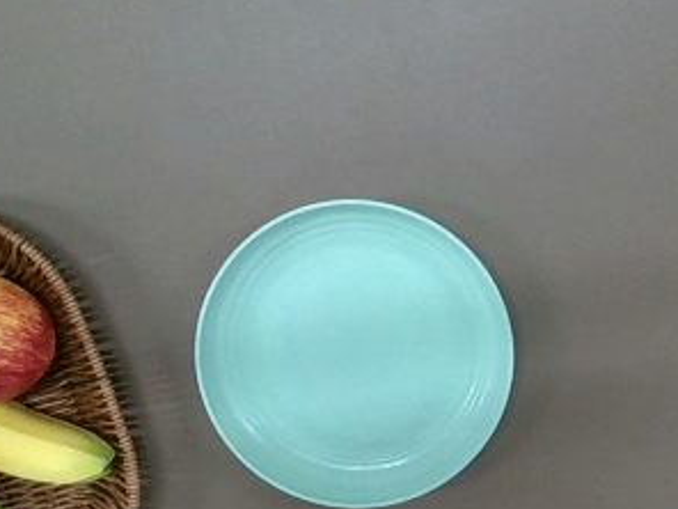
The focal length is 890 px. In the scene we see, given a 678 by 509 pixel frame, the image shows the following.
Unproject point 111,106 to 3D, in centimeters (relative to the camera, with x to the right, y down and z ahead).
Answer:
(-13.9, -9.1, 57.1)

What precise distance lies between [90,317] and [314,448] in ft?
0.549

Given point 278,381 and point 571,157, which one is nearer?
point 571,157

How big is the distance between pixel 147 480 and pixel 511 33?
0.375 metres

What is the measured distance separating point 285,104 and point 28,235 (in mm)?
184

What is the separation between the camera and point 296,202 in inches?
22.34

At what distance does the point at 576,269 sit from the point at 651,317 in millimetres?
59

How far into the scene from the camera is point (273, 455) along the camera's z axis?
58.0 cm

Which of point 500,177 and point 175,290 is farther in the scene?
point 175,290

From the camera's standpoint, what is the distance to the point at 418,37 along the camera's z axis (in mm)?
542

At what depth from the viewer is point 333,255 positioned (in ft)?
1.854

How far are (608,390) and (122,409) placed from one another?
1.047 feet

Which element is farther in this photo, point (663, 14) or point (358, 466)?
point (358, 466)

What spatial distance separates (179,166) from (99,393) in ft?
0.498

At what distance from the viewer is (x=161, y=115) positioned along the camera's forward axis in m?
0.568

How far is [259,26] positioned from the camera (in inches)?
21.75

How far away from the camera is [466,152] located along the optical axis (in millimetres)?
550

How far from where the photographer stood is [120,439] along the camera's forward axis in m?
0.568

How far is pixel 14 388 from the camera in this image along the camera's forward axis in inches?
21.53

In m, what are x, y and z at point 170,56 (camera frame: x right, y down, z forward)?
(-0.101, -0.121, 0.562)

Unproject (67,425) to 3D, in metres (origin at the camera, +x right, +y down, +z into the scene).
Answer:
(-0.169, 0.108, 0.581)
